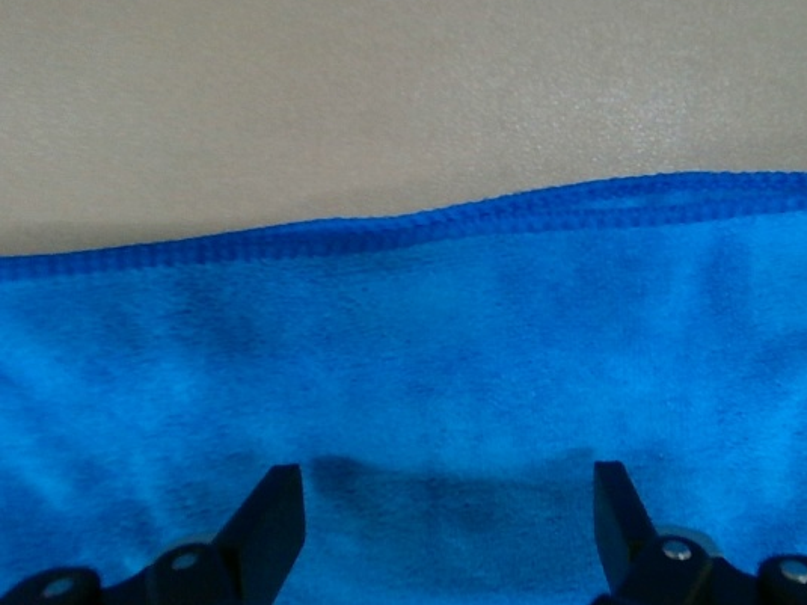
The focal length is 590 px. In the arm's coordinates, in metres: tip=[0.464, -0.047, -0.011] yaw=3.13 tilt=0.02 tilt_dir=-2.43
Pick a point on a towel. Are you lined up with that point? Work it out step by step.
Towel: at (721, 334)
Going straight down, the gripper lands at: (448, 481)
Gap right in the picture ≈ 0.072 m
Gap up in the picture ≈ 0.043 m
Picture right, in the arm's axes = (cos(yaw), sin(yaw)) = (cos(3.13), sin(3.13)) = (-1.000, 0.012)
Picture up, in the arm's axes = (-sin(yaw), cos(yaw)) = (-0.012, -1.000)
Move = gap right × picture right + gap up × picture up = 0.072 × (-1.000, 0.012) + 0.043 × (-0.012, -1.000) = (-0.073, -0.042) m
Goal = tip + move = (0.464, -0.047) + (-0.073, -0.042) = (0.391, -0.089) m
Length of the move = √((-0.073)² + (-0.042)²) = 0.084 m
Lined up (within 0.02 m)? 0.084 ≥ 0.02, so no
